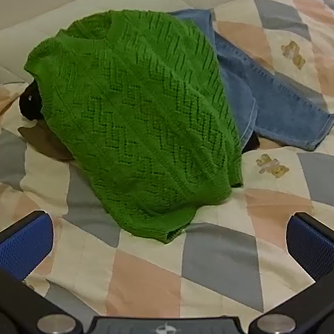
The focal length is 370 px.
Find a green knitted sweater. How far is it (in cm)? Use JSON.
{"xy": [140, 119], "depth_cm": 66.5}
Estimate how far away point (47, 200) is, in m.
0.733
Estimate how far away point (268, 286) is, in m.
0.507
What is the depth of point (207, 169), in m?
0.653
